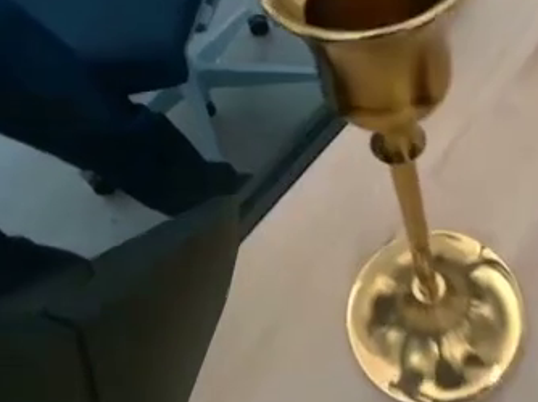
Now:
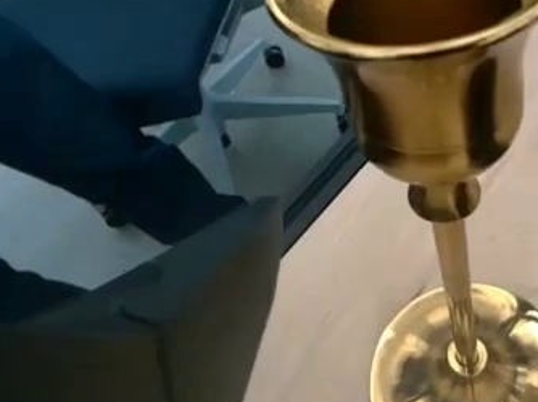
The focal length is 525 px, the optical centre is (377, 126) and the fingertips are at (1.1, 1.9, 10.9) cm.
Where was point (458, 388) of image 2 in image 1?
[421, 313]
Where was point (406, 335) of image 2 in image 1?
[378, 275]
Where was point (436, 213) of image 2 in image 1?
[392, 157]
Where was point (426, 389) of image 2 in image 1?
[395, 320]
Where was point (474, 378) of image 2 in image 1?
[434, 304]
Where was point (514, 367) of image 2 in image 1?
[469, 299]
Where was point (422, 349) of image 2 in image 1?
[391, 287]
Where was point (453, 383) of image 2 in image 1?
[417, 310]
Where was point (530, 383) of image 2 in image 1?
[481, 313]
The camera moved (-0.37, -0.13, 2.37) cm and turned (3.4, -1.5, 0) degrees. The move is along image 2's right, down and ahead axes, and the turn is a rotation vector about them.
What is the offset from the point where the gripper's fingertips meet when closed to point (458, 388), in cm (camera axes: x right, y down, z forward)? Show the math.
In image 1: (421, 313)
Lens distortion: small
Without the rotation = (421, 313) rotated by (-3.4, 1.5, 0) degrees = (436, 349)
Disparity in y = 349 - 388 = -39 px
Pixels from centre = 349 - 126 = 223 px
Depth = (focal length · move down - pixels from centre · move ahead) / disparity = (525 · (-0.13) - 223 · 2.37) / (-39) = (-68.25 - 528.51) / (-39) = -596.76 / (-39) = 15.3 cm
Right of the camera = (x - centre x) · depth / focal length = (458 - 377) · 15.3 / 525 = 2.4 cm
Down from the camera = (y - centre y) · depth / focal length = (388 - 126) · 15.3 / 525 = 7.6 cm
From the fingertips = (right, down, depth) - fingertips = (2.4, 7.6, 15.3) - (1.1, 1.9, 10.9) = (1.3, 5.7, 4.4) cm
If I closed now, would that point be between the fingertips? no
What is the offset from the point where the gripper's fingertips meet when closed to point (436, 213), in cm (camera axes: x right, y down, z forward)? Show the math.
In image 1: (392, 157)
Lens distortion: small
Without the rotation = (392, 157) rotated by (-3.4, 1.5, 0) degrees = (406, 188)
Disparity in x = 406 - 436 = -30 px
Pixels from centre = 406 - 377 = 29 px
Depth = (focal length · move right - pixels from centre · move ahead) / disparity = (525 · (-0.37) - 29 · 2.37) / (-30) = (-194.25 - 68.73) / (-30) = -262.98 / (-30) = 8.8 cm
Right of the camera = (x - centre x) · depth / focal length = (436 - 377) · 8.8 / 525 = 1.0 cm
Down from the camera = (y - centre y) · depth / focal length = (213 - 126) · 8.8 / 525 = 1.5 cm
From the fingertips = (right, down, depth) - fingertips = (1.0, 1.5, 8.8) - (1.1, 1.9, 10.9) = (-0.1, -0.4, -2.1) cm
If I closed now, would that point be between the fingertips? maybe
